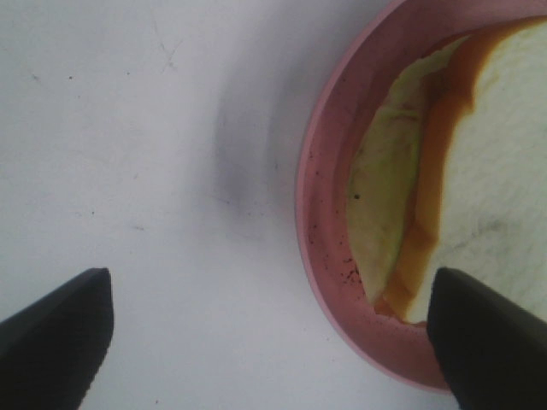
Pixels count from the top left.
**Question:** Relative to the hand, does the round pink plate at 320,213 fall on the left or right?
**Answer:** Right.

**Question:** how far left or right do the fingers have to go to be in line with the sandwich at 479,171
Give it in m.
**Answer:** 0.087 metres to the right.

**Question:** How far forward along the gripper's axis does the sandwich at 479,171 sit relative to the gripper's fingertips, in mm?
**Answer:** 67 millimetres.

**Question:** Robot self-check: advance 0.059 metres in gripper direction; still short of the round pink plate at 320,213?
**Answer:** Yes.

